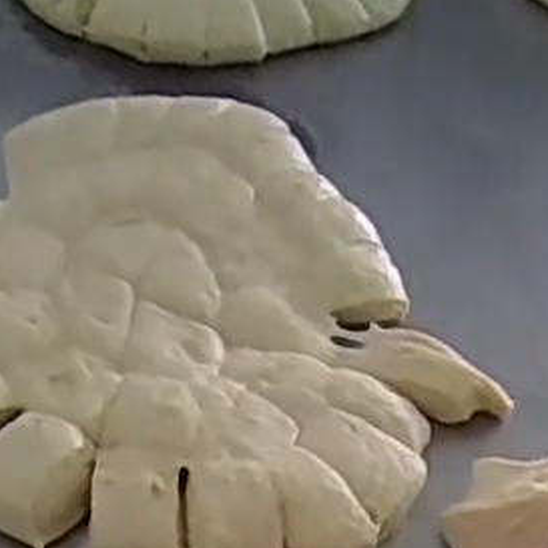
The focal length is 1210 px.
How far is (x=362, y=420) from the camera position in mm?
547

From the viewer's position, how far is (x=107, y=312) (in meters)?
0.587

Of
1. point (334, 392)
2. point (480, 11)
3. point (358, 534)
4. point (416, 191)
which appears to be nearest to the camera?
point (358, 534)

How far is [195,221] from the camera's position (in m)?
0.634

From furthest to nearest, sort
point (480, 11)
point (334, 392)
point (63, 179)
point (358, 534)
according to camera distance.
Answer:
point (480, 11)
point (63, 179)
point (334, 392)
point (358, 534)

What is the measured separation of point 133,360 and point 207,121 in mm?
178

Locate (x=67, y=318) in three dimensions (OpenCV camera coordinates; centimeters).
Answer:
(-9.9, 2.1, 58.1)

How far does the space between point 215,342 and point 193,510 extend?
11.0 centimetres

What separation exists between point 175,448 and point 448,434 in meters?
0.137

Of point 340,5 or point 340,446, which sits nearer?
point 340,446

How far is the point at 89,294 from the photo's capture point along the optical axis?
590mm

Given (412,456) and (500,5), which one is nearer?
(412,456)

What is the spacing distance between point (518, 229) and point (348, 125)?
0.457 feet

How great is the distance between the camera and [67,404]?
546mm

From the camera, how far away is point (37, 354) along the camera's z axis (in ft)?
1.860

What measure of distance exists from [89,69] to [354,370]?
32.1 centimetres

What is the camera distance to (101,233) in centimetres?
63.0

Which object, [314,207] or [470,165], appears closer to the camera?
[314,207]

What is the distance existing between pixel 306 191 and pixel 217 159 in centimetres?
5.1

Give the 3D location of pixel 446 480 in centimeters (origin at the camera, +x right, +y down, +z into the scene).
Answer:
(7.8, 9.3, 54.3)

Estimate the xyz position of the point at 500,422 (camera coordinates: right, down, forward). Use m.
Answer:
(0.110, 0.072, 0.585)

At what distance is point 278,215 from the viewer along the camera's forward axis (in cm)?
65.3

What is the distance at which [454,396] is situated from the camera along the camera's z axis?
1.898 ft
